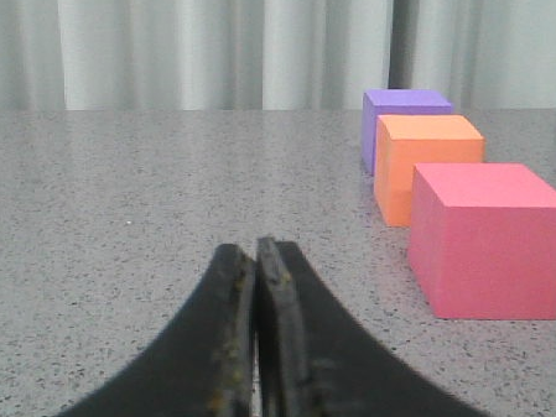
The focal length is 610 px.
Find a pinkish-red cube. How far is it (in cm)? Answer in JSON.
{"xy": [490, 234], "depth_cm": 28.8}
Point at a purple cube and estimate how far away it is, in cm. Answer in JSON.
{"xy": [378, 100], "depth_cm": 49.9}
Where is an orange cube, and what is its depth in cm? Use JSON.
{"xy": [410, 140], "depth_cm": 38.6}
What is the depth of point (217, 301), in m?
0.095
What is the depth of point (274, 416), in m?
0.091
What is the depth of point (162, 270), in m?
0.350
